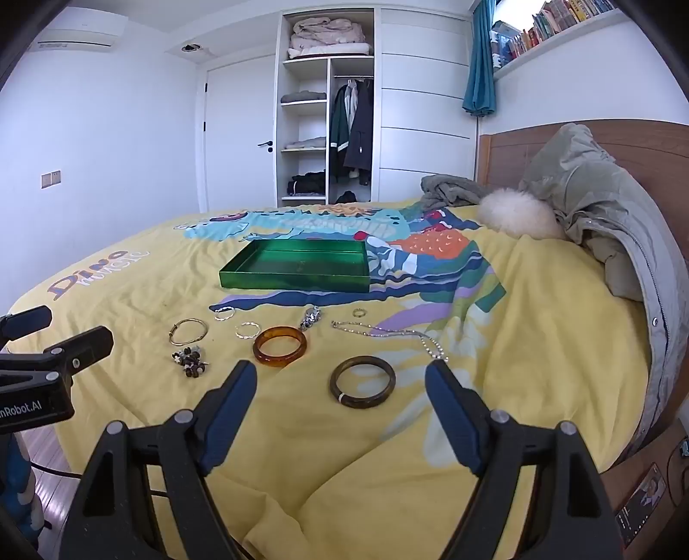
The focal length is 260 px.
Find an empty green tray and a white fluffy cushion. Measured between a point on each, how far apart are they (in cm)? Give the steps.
Empty green tray: at (297, 282), depth ≈ 49.2 cm
White fluffy cushion: at (515, 213), depth ≈ 50.8 cm
Offset in the image plane ≈ 52.1 cm
Depth offset = 50.8 - 49.2 = 1.6 cm
Straight-line distance = √(offset in the image plane² + depth offset²) = √(52.1² + 1.6²) = 52.1 cm
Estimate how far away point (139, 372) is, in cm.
28.3
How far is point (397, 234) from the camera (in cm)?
84.3
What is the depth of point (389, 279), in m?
0.530
